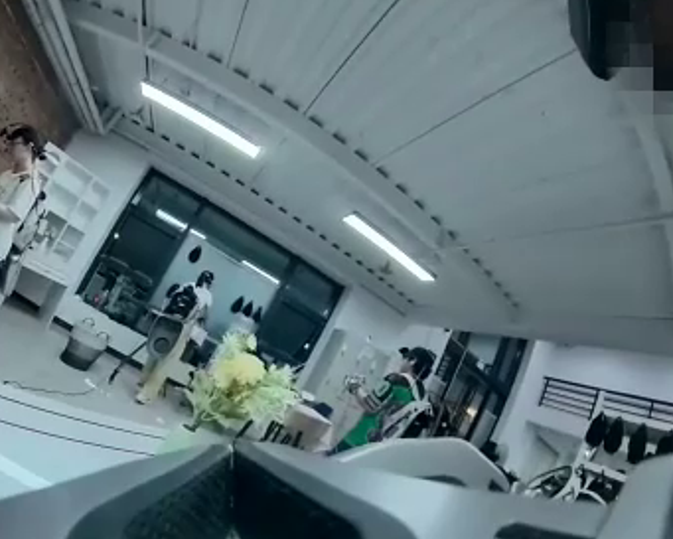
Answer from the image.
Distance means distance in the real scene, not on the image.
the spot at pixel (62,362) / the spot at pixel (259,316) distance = 2.6 metres
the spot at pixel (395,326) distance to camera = 5.0 metres
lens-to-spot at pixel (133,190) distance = 3.2 metres
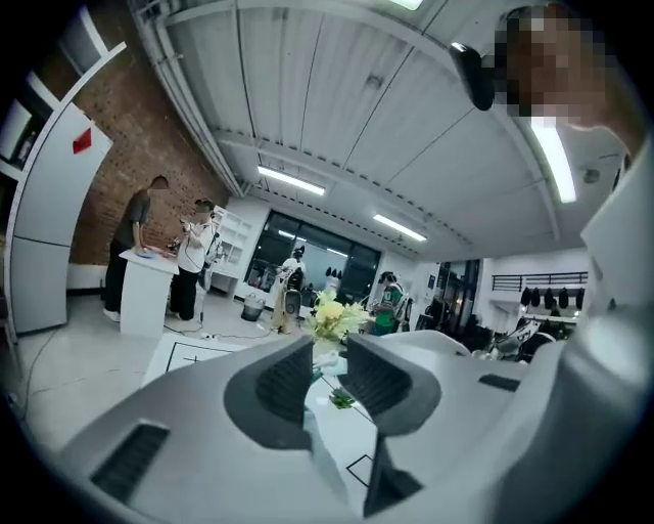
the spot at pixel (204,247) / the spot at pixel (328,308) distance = 2.0 metres
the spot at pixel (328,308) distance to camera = 0.5 metres
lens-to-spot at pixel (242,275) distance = 3.5 metres
